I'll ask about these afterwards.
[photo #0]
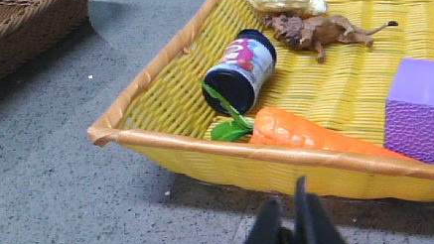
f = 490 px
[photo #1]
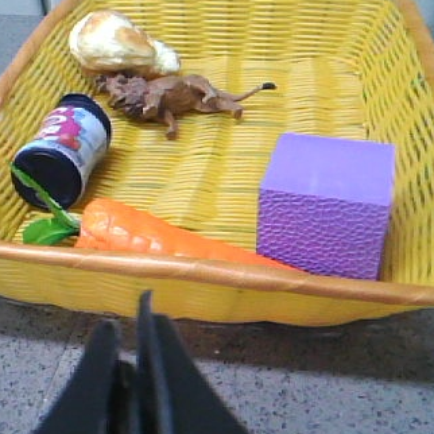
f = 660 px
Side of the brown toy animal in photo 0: right.
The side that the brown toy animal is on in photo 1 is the left.
